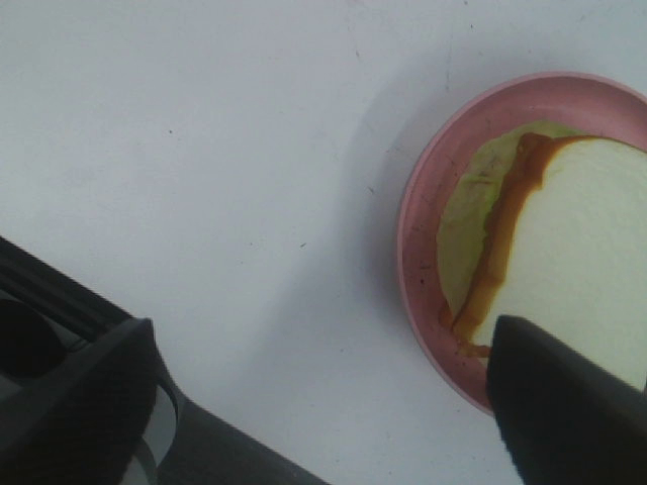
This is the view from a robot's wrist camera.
[INFO] fingertips to the sandwich seen at (586, 243) (centimetres): 22
[INFO] the round pink plate seen at (417, 253) left/right of gripper: right
[INFO] forward gripper travel left to the round pink plate seen at (417, 253) (centimetres): 19
